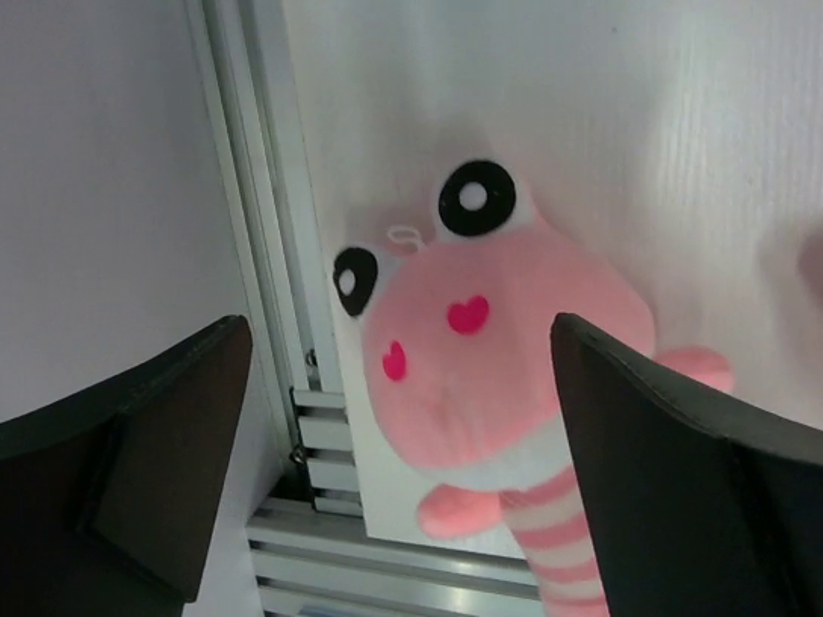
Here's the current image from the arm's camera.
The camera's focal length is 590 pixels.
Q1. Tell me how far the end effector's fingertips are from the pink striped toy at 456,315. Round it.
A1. 5 centimeters

